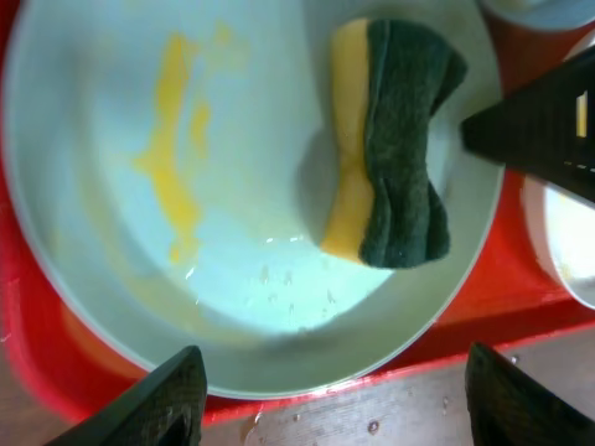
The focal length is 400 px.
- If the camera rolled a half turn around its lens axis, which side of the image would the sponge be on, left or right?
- left
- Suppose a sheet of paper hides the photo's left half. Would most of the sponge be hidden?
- no
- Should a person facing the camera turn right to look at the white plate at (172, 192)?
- yes
